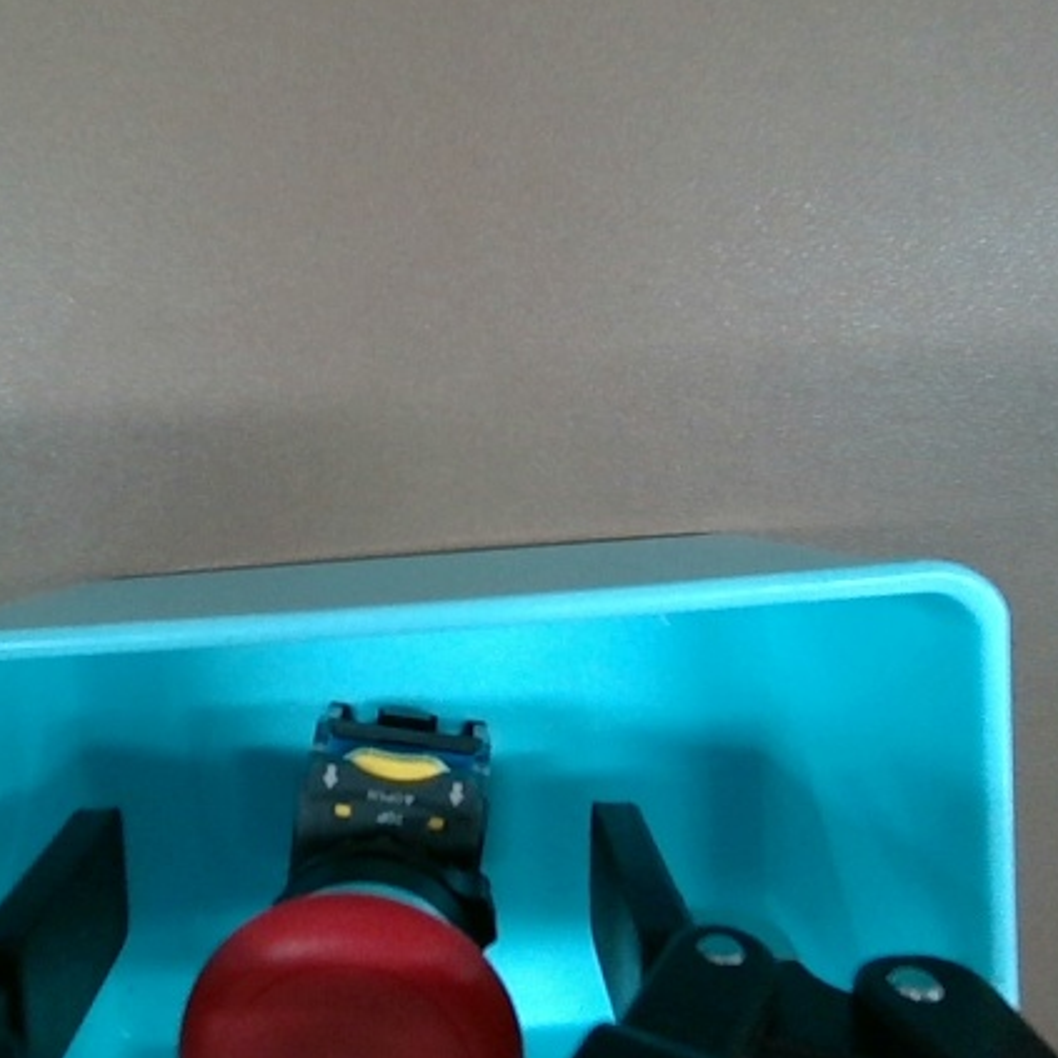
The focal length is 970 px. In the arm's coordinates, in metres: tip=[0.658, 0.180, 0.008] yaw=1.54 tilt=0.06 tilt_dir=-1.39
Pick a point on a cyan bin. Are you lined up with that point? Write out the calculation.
Cyan bin: pixel (864, 691)
Where the gripper would land: (369, 805)
Offset right in the image ≈ 0.073 m
Offset up in the image ≈ 0.034 m
Image right, in the arm's axes = (cos(yaw), sin(yaw)) = (cos(1.54), sin(1.54)) = (0.031, 1.000)
Image up, in the arm's axes = (-sin(yaw), cos(yaw)) = (-1.000, 0.031)
Move = offset right · image right + offset up · image up = 0.073 · (0.031, 1.000) + 0.034 · (-1.000, 0.031) = (-0.032, 0.074) m
Target = tip + move = (0.658, 0.180) + (-0.032, 0.074) = (0.626, 0.254) m
Length of the move = √((-0.032)² + 0.074²) = 0.081 m
Lined up (within 0.02 m)? 0.081 ≥ 0.02, so no
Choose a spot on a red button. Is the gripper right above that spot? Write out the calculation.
Red button: pixel (353, 1004)
Where the gripper would land: (369, 805)
Offset right in the image ≈ 0.007 m
Offset up in the image ≈ 0.013 m (as if seen from straight overhead; perspective puts the point's pixel below the landing spot)
Image right, in the arm's axes = (cos(yaw), sin(yaw)) = (cos(1.54), sin(1.54)) = (0.031, 1.000)
Image up, in the arm's axes = (-sin(yaw), cos(yaw)) = (-1.000, 0.031)
Move = offset right · image right + offset up · image up = 0.007 · (0.031, 1.000) + 0.013 · (-1.000, 0.031) = (-0.013, 0.007) m
Target = tip + move = (0.658, 0.180) + (-0.013, 0.007) = (0.645, 0.187) m
Length of the move = √((-0.013)² + 0.007²) = 0.015 m
Lined up (within 0.02 m)? 0.015 < 0.02, so yes
